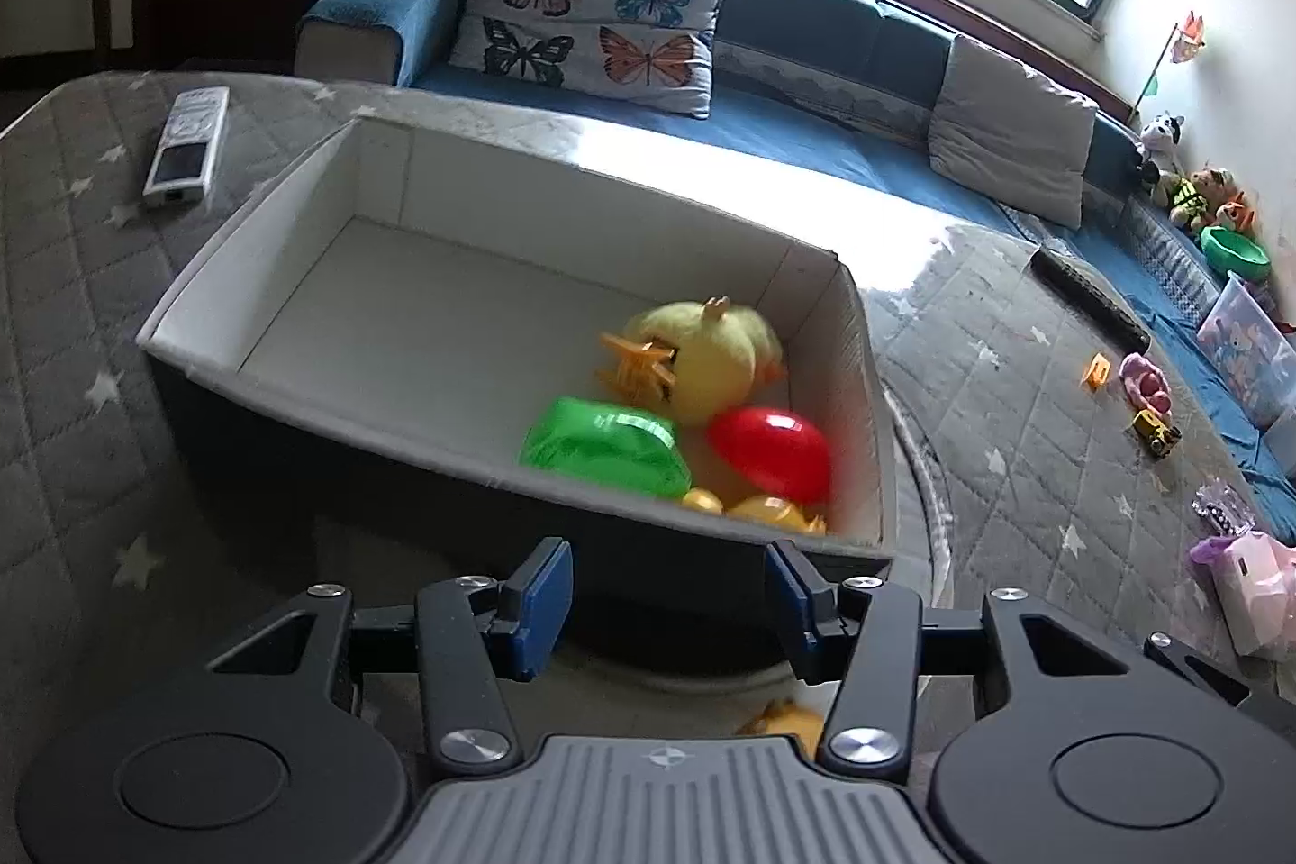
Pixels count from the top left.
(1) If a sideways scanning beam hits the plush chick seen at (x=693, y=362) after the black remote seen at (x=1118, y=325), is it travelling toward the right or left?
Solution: left
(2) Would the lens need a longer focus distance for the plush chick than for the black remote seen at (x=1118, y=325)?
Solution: no
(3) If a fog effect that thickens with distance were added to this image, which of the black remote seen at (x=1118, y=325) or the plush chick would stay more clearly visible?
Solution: the plush chick
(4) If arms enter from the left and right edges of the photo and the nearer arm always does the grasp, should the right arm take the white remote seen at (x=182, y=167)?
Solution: no
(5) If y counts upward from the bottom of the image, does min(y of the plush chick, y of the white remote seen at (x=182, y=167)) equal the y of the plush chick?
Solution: yes
